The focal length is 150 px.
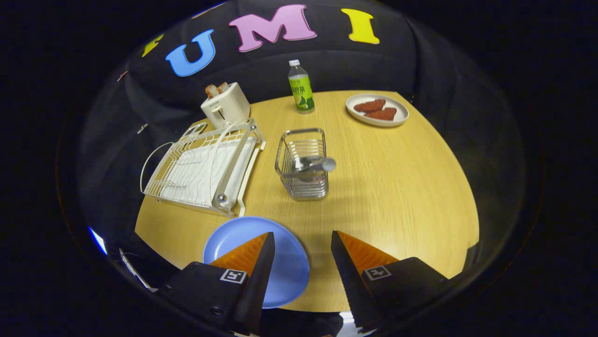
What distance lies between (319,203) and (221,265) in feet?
0.696

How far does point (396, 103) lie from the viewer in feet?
1.278

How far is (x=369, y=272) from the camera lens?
2.50 inches

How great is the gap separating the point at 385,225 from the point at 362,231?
0.040 meters

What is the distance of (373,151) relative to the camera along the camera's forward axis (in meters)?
0.315

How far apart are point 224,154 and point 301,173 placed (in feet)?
0.997

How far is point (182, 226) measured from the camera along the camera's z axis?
28.9 cm

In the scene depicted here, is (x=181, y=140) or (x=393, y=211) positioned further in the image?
(x=181, y=140)

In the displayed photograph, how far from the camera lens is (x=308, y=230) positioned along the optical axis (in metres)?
0.241

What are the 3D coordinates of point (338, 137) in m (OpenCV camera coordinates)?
(0.090, -0.107, 0.366)

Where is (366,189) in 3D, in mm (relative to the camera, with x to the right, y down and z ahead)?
(116, 31, 265)

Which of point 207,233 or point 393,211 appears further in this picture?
point 207,233

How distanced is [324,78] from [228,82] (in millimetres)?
470

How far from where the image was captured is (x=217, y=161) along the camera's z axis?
38.7cm

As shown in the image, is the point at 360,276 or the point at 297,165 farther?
the point at 297,165

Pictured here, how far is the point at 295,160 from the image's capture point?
1.015 ft

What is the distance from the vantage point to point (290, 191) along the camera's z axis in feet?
0.831

